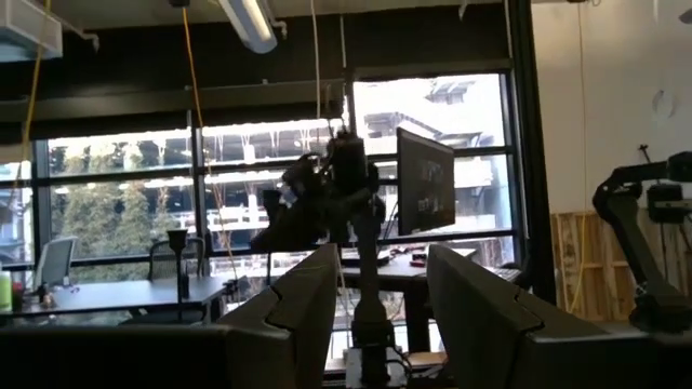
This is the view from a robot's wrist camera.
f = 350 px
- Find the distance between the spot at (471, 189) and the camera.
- 348.9 centimetres
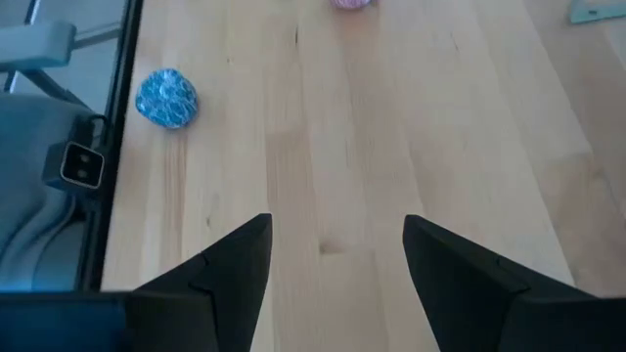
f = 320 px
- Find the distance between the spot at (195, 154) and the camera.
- 35.2 centimetres
